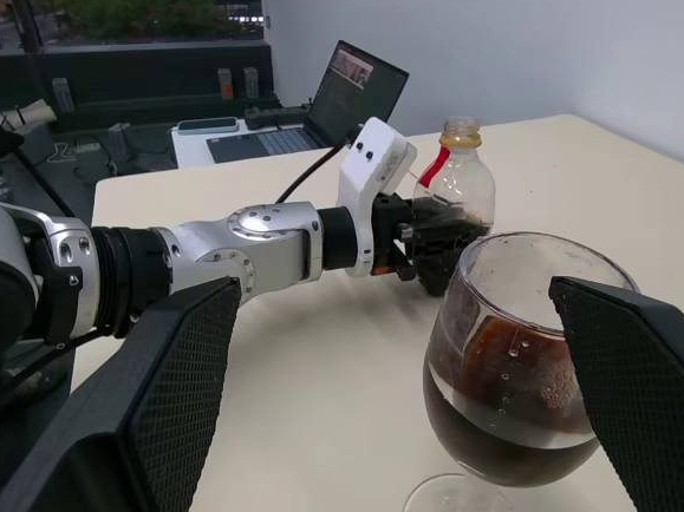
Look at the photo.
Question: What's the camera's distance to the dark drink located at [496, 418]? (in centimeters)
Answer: Roughly 16.2 cm.

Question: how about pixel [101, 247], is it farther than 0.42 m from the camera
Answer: No.

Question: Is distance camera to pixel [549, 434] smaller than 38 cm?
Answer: Yes.

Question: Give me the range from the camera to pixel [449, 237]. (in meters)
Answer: Roughly 0.384 m.

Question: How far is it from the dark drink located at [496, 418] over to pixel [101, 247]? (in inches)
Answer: Roughly 8.8 in.

